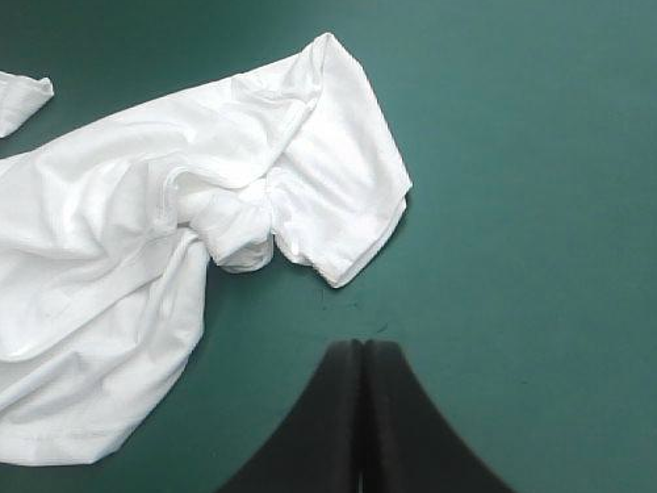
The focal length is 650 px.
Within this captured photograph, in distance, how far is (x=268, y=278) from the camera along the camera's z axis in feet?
1.39

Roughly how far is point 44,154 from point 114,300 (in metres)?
0.13

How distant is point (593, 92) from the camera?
18.37 inches

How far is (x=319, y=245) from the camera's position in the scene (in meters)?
0.42

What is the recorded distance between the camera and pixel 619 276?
0.41m

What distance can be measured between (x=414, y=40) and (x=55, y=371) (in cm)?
34.5

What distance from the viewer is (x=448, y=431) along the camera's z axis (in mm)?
89

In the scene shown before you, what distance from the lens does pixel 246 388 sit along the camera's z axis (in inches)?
15.53

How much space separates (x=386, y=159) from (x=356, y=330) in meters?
0.12

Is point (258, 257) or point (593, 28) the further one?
point (593, 28)

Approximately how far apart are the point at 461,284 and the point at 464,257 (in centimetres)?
2.0

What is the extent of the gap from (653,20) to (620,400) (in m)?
0.30

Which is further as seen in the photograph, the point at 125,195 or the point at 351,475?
the point at 125,195

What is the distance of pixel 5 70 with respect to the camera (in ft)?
1.70

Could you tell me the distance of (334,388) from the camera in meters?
0.10

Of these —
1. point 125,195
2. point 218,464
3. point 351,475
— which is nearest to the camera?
point 351,475

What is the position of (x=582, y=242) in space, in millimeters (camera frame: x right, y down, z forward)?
(165, -3, 417)

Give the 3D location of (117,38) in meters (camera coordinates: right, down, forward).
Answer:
(-0.169, -0.167, 0.524)

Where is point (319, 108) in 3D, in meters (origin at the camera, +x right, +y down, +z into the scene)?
(-0.006, -0.101, 0.472)

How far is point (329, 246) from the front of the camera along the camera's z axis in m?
0.42

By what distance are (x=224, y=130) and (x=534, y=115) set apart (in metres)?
0.22

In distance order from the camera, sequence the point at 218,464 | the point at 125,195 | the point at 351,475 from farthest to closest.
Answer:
the point at 125,195 → the point at 218,464 → the point at 351,475
